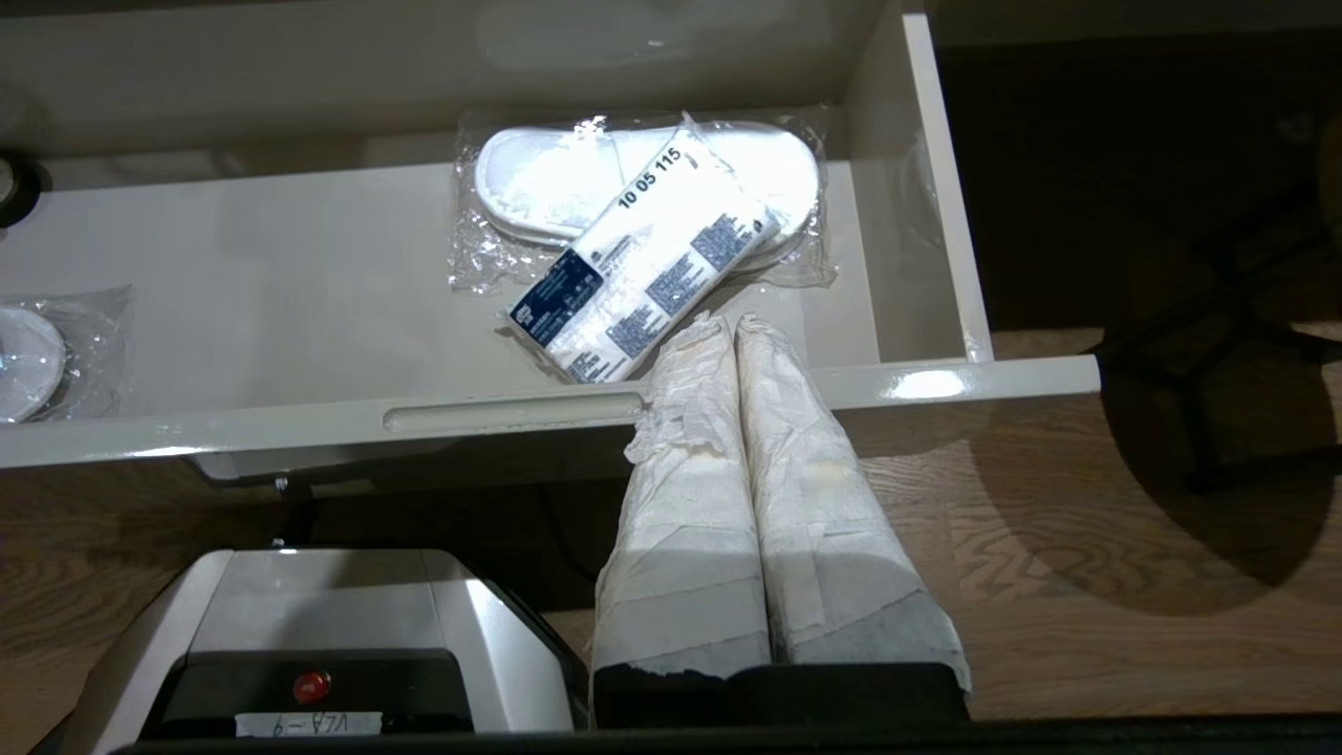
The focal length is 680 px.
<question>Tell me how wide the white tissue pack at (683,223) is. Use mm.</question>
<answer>94 mm</answer>
